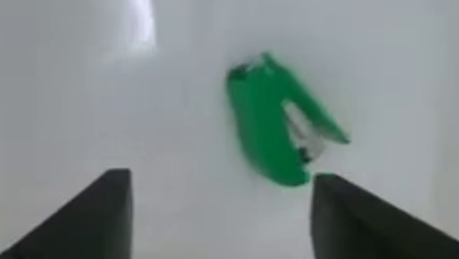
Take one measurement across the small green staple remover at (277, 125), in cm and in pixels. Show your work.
Actual size ≈ 3.7 cm
Endpoints: (229, 71), (309, 160)
Size in the image = √((309 − 229)² + (160 − 71)²) = 120 px
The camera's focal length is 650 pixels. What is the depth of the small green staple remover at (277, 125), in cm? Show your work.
Distance from the camera = focal length × actual size ÷ size in the image = 650 × 3.7 ÷ 120 = 20.0 cm
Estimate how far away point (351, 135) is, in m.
0.216
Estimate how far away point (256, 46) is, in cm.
20.7
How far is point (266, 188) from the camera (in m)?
0.213
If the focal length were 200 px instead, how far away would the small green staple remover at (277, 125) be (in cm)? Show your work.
Distance from the camera = focal length × actual size ÷ size in the image = 200 × 3.7 ÷ 120 = 6.2 cm
